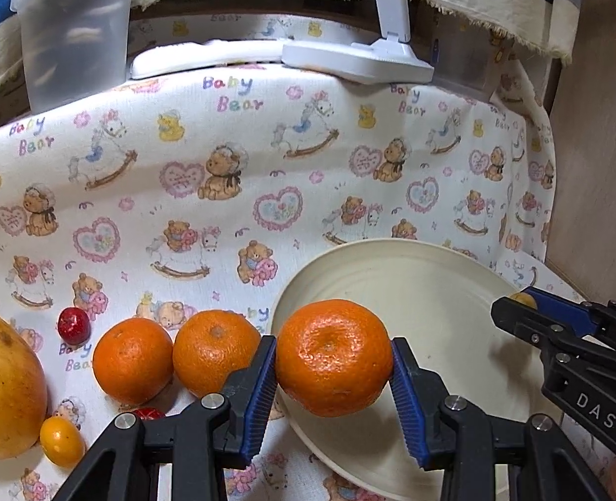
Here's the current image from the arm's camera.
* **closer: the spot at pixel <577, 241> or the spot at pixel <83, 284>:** The spot at pixel <83, 284>
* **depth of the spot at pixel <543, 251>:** 12 inches
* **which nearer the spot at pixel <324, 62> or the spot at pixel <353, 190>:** The spot at pixel <324, 62>
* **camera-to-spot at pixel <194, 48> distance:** 7 inches
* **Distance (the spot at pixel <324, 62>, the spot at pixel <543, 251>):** 13 inches
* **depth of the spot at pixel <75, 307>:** 7 inches
